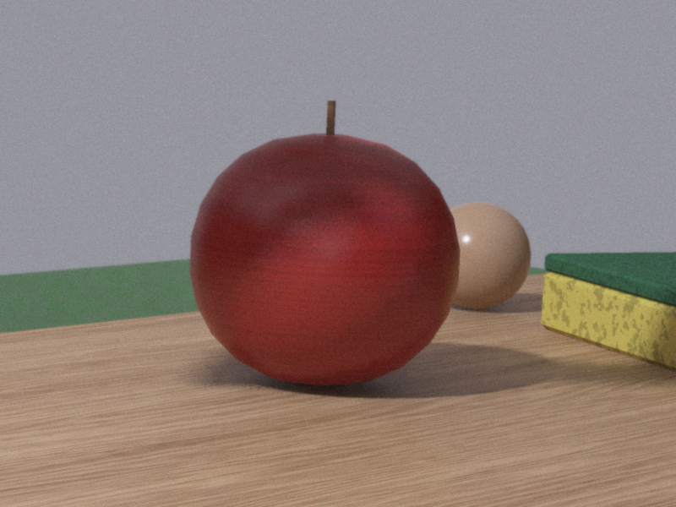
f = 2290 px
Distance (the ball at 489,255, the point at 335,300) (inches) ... 7.7
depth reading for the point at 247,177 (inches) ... 26.1
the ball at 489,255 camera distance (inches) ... 32.9
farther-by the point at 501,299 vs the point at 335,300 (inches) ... 7.8
